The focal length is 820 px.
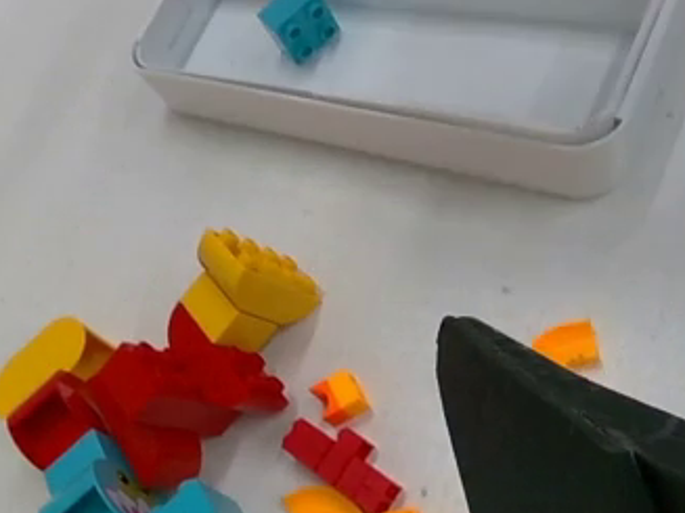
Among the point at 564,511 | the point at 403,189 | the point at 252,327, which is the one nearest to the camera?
the point at 564,511

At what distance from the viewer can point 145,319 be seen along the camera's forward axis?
42.9 centimetres

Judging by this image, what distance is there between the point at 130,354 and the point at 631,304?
0.677 feet

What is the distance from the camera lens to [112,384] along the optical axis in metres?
0.344

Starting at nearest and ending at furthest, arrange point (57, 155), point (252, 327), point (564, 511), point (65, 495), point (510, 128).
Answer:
point (564, 511)
point (65, 495)
point (510, 128)
point (252, 327)
point (57, 155)

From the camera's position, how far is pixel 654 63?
1.148 feet

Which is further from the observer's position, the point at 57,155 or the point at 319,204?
the point at 57,155

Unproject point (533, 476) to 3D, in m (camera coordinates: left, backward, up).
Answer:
(-0.024, -0.110, -0.028)

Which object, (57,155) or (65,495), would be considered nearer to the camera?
(65,495)

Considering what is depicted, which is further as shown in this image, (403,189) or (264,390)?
(403,189)

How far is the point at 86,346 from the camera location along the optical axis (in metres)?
0.384

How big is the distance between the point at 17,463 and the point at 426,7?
32.2 centimetres

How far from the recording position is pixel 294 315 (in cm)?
38.9

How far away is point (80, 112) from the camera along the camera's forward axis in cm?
51.4

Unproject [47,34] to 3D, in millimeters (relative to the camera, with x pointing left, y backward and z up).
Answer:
(211, -560, 159)

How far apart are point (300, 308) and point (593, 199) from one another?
0.451ft

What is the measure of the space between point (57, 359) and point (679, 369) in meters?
0.270

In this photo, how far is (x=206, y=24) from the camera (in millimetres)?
496

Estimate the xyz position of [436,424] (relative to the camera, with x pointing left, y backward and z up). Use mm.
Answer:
(-38, -353, -70)

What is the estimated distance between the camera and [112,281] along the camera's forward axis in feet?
1.468

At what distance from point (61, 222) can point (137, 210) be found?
0.055 metres

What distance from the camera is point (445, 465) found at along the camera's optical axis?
0.345m

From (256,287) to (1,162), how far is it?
0.262 meters
